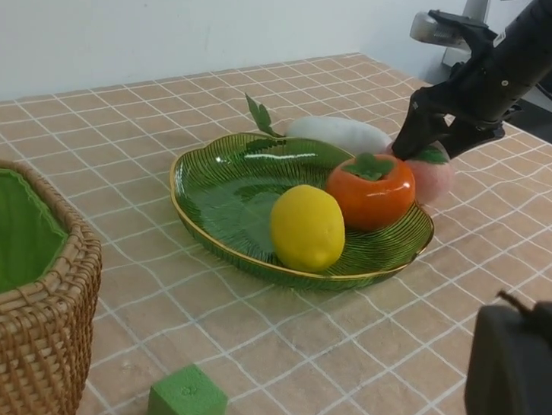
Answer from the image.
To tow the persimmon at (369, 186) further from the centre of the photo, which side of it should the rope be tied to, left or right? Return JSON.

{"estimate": "right"}

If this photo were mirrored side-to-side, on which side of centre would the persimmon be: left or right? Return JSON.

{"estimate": "left"}

